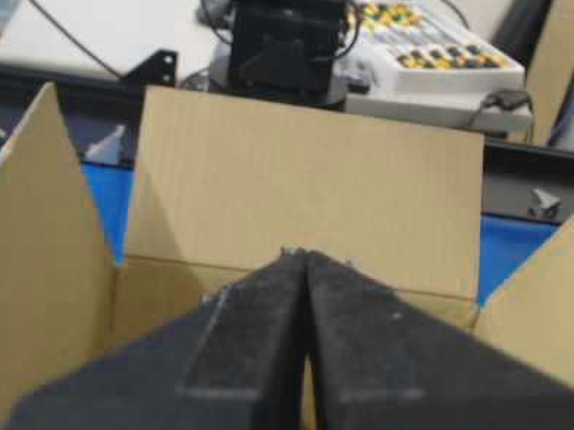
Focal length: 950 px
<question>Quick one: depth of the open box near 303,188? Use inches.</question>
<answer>20.1 in</answer>
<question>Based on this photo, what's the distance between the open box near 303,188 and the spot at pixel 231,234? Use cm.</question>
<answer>4.5 cm</answer>
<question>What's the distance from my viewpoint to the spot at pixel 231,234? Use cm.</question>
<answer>50.5 cm</answer>
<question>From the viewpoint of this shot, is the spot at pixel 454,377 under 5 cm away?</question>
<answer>no</answer>
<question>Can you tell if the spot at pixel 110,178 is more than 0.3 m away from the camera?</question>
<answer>yes</answer>
